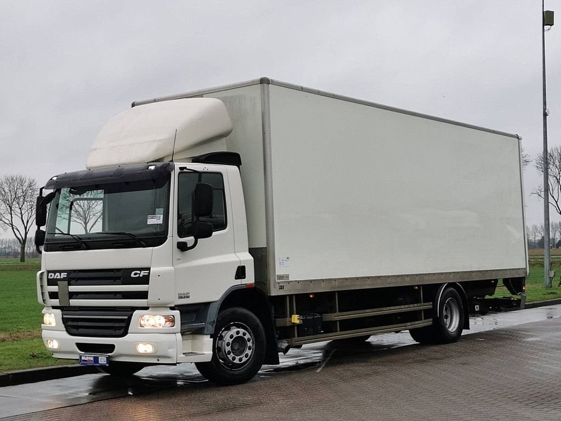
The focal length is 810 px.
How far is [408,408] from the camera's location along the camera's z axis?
852 cm

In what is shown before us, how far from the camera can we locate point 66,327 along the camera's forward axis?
1020cm

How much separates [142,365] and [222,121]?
11.8 feet

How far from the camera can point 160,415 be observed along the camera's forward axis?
851cm

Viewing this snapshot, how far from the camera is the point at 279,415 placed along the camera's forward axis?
27.3ft

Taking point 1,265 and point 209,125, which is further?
point 1,265

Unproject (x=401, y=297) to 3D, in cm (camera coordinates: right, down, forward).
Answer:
(206, 147, 1368)

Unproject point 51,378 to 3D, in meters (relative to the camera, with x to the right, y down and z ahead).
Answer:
(-3.23, 2.36, 11.36)

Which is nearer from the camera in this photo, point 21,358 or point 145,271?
point 145,271

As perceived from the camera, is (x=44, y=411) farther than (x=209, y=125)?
No

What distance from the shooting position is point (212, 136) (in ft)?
34.9

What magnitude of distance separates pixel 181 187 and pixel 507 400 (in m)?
4.50

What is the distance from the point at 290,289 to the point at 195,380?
1.84 meters

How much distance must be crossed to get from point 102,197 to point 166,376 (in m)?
3.08

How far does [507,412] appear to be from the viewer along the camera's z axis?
26.9 feet

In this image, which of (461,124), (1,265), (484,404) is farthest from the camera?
(1,265)

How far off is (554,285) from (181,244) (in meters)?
27.1

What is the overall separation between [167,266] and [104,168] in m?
1.72

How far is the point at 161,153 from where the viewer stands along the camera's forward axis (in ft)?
33.3

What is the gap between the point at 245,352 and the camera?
34.3 ft

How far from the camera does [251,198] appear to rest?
10.9 m

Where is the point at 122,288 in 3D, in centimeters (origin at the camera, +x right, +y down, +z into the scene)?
(-188, 93, 963)

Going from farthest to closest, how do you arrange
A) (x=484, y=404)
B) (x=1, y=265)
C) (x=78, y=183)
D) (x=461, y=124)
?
(x=1, y=265)
(x=461, y=124)
(x=78, y=183)
(x=484, y=404)
